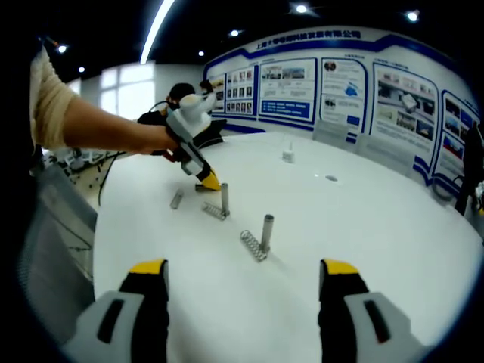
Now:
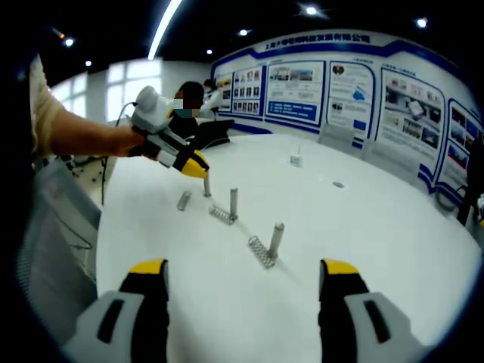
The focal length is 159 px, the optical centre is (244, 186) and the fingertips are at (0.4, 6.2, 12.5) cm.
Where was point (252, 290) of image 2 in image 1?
[245, 283]
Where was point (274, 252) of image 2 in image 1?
[266, 245]
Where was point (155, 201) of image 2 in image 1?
[149, 200]
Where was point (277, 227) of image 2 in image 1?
[267, 218]
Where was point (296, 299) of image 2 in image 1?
[291, 292]
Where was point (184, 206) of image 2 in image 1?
[178, 205]
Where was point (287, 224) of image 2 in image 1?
[278, 217]
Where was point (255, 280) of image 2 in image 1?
[249, 275]
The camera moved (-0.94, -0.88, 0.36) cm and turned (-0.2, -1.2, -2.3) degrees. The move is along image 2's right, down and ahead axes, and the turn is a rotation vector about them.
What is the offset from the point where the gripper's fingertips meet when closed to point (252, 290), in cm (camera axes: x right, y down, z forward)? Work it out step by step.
Match in image 1: (245, 283)
Lens distortion: too large to triangulate
Depth ≈ 15.6 cm
Right of the camera ≈ 0.9 cm
Down from the camera ≈ 12.0 cm
From the fingertips = (right, down, depth) - fingertips = (0.9, 12.0, 15.6) - (0.4, 6.2, 12.5) = (0.5, 5.8, 3.1) cm
If I closed now, would that point be between the fingertips? no
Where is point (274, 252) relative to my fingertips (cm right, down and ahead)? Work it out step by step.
Match in image 1: (266, 245)
Lens distortion: small
Without the rotation = (266, 245) rotated by (0.2, 1.2, 2.3) degrees = (267, 245)
Parallax in x = 267 - 274 = -7 px, too small to triangulate
Depth ≈ 19.5 cm
Right of the camera ≈ 4.0 cm
Down from the camera ≈ 8.7 cm
From the fingertips = (right, down, depth) - fingertips = (4.0, 8.7, 19.5) - (0.4, 6.2, 12.5) = (3.6, 2.5, 7.0) cm
If I closed now, would that point be between the fingertips? no
